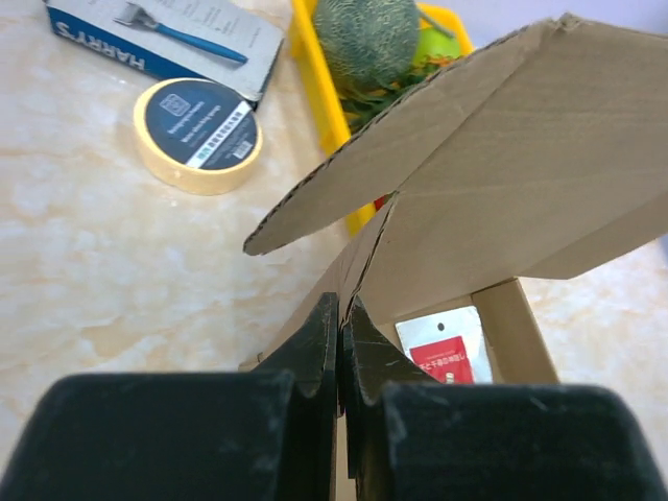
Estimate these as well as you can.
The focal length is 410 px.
I need the width of the tape roll seen at (198, 135). (in cm) Leave out the unit. 10.4
distance camera the tape roll seen at (198, 135)
(in cm) Leave out the unit. 34.8
How far is it from the box seen at (87, 23) over to the tape roll seen at (198, 135), in cm? Leave out the unit. 14.2
